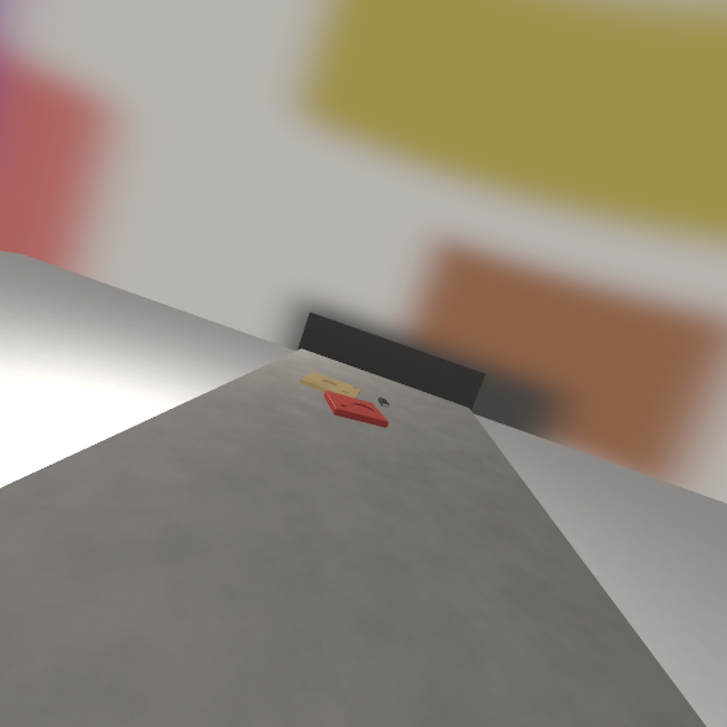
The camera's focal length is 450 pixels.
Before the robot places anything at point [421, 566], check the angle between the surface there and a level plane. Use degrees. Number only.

0

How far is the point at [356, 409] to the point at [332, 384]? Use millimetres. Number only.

187

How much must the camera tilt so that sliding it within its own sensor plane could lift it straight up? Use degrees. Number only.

8

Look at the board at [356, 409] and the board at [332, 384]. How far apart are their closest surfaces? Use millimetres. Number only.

10

